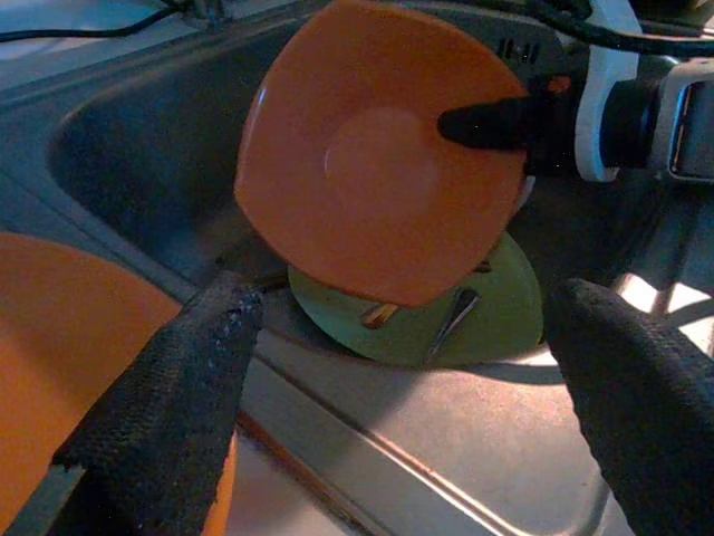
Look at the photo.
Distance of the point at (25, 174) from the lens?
0.254 m from the camera.

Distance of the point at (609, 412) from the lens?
0.078 m from the camera.

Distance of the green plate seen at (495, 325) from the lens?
0.377 m from the camera.

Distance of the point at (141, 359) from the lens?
0.071 m from the camera.

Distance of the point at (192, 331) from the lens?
0.076 m from the camera.

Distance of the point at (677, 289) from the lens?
0.216 m from the camera.

